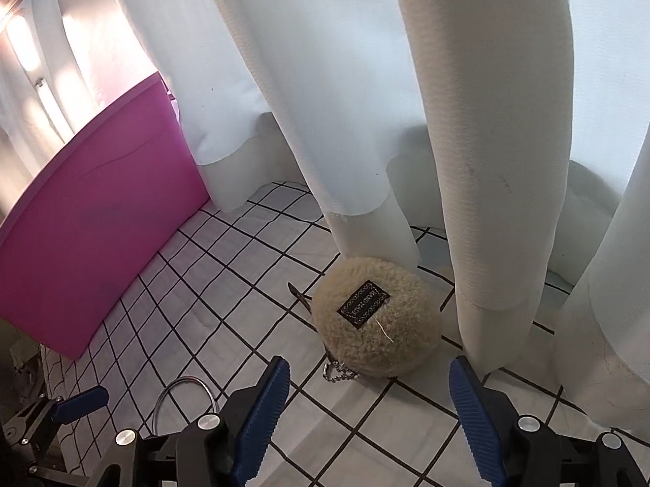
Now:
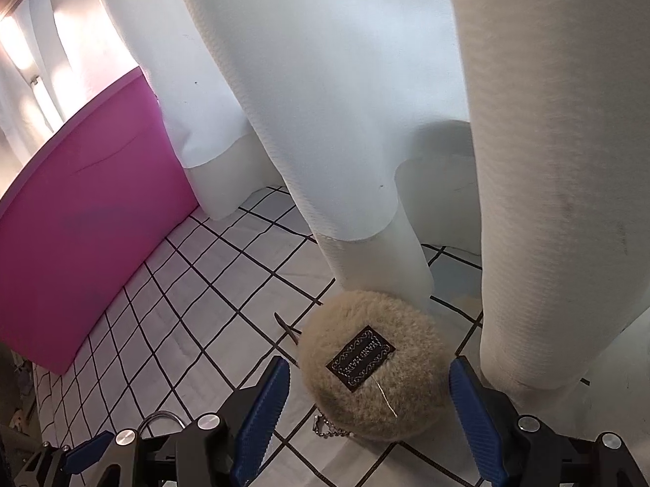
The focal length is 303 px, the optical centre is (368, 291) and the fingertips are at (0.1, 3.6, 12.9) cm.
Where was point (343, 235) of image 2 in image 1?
[347, 211]
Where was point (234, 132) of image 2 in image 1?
[245, 133]
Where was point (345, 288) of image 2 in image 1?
[348, 257]
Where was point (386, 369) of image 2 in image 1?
[384, 310]
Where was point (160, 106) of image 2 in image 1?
[177, 109]
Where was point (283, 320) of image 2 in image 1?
[295, 288]
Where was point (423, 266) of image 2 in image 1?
[411, 241]
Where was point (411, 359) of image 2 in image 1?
[403, 303]
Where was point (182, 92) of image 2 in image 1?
[199, 97]
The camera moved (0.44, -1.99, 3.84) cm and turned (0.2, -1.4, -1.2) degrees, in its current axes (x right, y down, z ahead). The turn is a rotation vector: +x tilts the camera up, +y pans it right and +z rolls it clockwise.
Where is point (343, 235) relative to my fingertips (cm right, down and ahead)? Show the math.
Same point in image 1: (347, 211)
Lens distortion: too large to triangulate
Depth ~ 12.1 cm
Right of the camera = (x - centre x) * depth / focal length = (343 - 368) * 12.1 / 303 = -1.0 cm
Down from the camera = (y - centre y) * depth / focal length = (235 - 291) * 12.1 / 303 = -2.2 cm
Offset = (right, down, depth) - fingertips = (-1.0, -2.2, 12.1) - (0.1, 3.6, 12.9) = (-1.1, -5.8, -0.8) cm
Would the fingertips close on that exact spot? no
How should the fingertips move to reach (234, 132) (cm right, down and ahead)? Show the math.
Same point in image 1: (245, 133)
Lens distortion: too large to triangulate
Depth ~ 23.2 cm
Right of the camera ~ -12.5 cm
Down from the camera ~ -14.7 cm
Offset = (right, down, depth) - fingertips = (-12.5, -14.7, 23.2) - (0.1, 3.6, 12.9) = (-12.6, -18.3, 10.3) cm
Would the fingertips close on that exact spot? no
